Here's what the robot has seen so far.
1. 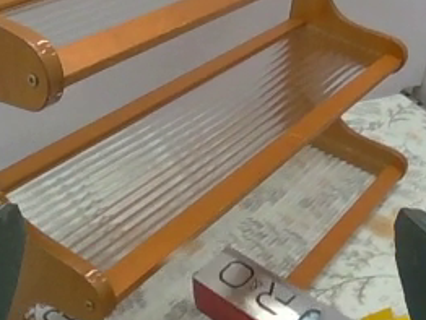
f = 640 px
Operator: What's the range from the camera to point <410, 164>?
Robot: About 82.9 centimeters.
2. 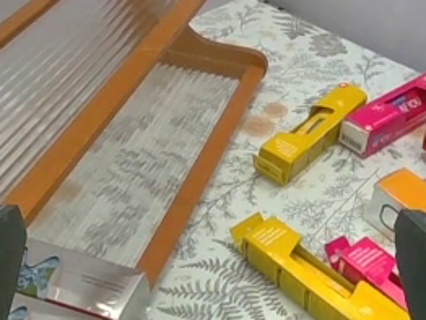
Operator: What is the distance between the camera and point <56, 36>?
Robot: 54.7 centimeters or so.
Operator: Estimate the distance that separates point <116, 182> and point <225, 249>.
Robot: My estimate is 13.3 centimeters.
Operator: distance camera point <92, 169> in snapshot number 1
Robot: It's about 48.9 centimeters away.
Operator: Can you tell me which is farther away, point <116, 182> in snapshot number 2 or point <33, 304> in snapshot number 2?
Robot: That's point <116, 182> in snapshot number 2.
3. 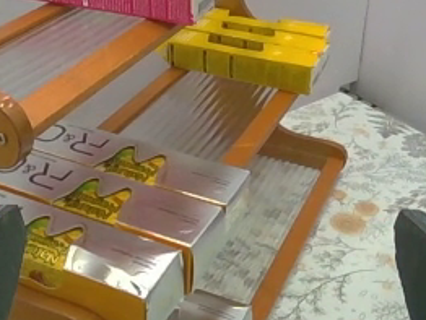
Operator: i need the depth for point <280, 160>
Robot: Approximately 83.6 centimeters.
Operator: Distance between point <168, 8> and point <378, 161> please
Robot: 49.2 centimeters
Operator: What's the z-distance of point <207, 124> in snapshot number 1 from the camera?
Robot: The depth is 57.1 centimeters.
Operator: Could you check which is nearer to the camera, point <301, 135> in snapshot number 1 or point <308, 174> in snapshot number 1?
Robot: Point <301, 135> in snapshot number 1 is closer to the camera.
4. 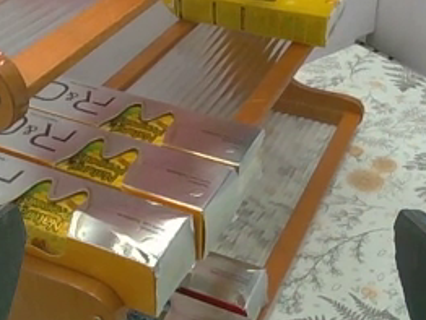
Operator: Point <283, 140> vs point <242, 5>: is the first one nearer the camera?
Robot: no
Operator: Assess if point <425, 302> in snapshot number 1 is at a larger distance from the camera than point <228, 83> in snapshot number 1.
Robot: no
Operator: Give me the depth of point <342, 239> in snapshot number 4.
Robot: Approximately 63.0 centimeters.
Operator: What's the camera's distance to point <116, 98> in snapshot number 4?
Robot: Approximately 45.8 centimeters.
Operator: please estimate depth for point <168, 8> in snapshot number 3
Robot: It's roughly 43.0 centimeters from the lens.
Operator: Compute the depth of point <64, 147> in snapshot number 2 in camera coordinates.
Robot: Close to 41.4 centimeters.
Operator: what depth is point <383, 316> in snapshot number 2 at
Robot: I'd estimate 47.3 centimeters.
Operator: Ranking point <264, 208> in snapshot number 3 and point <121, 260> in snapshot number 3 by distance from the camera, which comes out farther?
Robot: That would be point <264, 208> in snapshot number 3.
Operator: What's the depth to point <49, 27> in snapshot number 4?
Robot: It's roughly 34.5 centimeters from the lens.
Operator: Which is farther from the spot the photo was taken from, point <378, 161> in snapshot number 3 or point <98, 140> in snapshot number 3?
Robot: Point <378, 161> in snapshot number 3.
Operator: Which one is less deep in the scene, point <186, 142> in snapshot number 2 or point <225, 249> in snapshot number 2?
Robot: Point <225, 249> in snapshot number 2 is the nearer one.
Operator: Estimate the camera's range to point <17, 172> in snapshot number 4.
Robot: Approximately 38.8 centimeters.
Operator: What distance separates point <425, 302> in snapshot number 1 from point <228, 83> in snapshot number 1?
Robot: Roughly 50.9 centimeters in a straight line.
